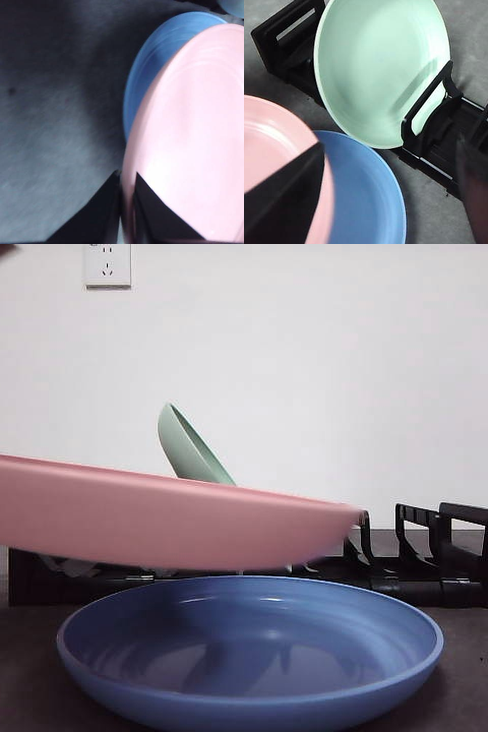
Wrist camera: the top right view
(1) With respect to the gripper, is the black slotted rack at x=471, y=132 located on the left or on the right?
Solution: It's right for the black slotted rack at x=471, y=132.
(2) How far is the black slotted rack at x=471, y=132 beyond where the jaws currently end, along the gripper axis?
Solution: Around 0.183 m forward.
